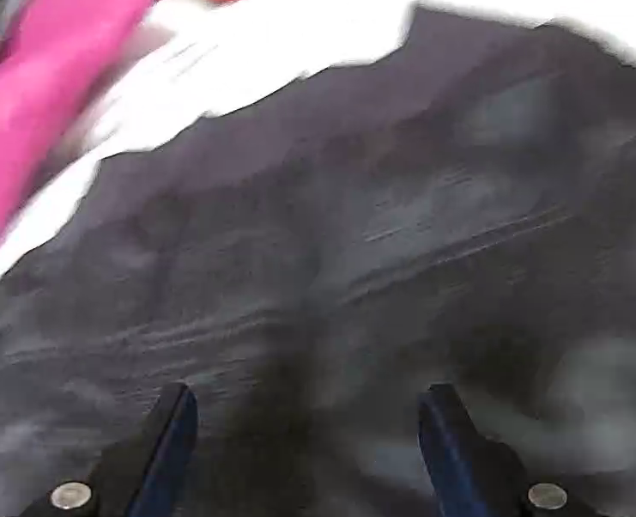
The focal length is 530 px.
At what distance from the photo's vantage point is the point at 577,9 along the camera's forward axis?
1.062 ft

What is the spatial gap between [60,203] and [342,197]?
15.83 inches

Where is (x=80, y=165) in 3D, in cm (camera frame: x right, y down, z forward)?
(-27.6, -10.8, 56.3)

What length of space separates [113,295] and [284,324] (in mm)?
104

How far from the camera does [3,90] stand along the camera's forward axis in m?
0.497

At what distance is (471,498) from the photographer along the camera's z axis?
0.262ft

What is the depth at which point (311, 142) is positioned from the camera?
0.265 metres

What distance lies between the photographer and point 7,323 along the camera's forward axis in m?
0.316

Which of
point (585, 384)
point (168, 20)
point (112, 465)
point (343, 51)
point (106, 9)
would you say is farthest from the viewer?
point (168, 20)

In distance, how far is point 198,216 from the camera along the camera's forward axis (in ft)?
0.882

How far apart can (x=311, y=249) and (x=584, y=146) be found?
0.123 m

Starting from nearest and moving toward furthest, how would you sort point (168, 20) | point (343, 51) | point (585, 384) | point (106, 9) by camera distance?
point (585, 384) < point (343, 51) < point (106, 9) < point (168, 20)

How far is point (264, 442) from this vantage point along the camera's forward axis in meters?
0.194

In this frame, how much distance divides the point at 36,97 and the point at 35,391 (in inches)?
16.07

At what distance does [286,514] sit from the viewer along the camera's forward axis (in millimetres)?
177

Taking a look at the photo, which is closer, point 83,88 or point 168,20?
point 83,88

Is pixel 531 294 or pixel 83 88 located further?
pixel 83 88

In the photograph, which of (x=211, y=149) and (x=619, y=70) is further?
(x=211, y=149)

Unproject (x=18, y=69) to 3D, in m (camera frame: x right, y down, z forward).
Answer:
(-0.339, -0.215, 0.502)

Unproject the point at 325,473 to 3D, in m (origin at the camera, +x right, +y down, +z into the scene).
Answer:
(0.003, 0.078, 0.181)

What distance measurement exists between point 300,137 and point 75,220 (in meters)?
0.183

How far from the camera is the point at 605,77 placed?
19.1 centimetres

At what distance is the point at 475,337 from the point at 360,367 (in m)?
0.046
